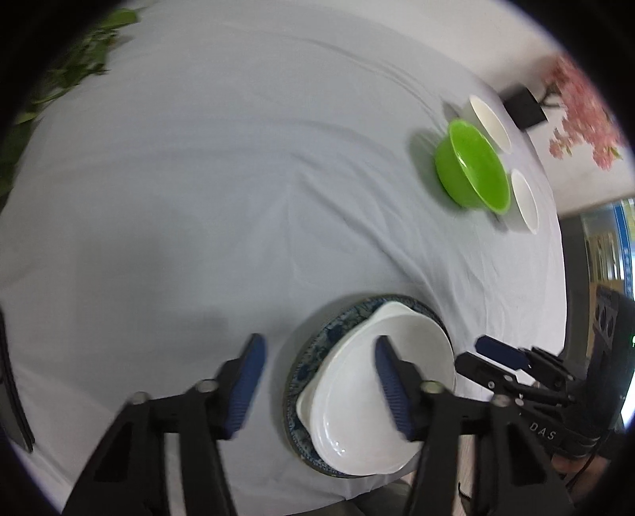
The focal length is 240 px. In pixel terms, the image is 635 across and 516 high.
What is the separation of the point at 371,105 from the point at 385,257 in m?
0.188

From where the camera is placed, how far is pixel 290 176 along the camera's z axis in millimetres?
198

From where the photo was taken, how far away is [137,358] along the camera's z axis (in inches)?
5.67

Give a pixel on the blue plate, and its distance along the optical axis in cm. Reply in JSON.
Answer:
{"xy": [314, 357], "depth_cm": 17.4}

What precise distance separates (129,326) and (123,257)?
54 mm

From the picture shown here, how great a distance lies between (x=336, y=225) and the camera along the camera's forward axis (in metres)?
0.207

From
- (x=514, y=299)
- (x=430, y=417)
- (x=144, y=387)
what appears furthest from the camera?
(x=514, y=299)

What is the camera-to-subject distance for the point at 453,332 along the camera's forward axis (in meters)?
0.242

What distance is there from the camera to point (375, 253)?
216 mm

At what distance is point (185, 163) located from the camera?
0.171 m

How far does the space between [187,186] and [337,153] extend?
141 mm

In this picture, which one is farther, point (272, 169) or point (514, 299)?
point (514, 299)

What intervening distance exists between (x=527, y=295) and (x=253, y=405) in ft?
1.505

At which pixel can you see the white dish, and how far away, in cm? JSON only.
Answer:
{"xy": [369, 401], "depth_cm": 18.7}

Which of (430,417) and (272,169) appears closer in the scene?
(430,417)

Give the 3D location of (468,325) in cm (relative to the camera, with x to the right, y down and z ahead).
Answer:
(18.2, 6.4, 25.2)

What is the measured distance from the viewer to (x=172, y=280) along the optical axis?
0.528ft

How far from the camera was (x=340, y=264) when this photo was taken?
0.670ft

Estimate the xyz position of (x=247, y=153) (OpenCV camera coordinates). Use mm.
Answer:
(-62, -104, 188)
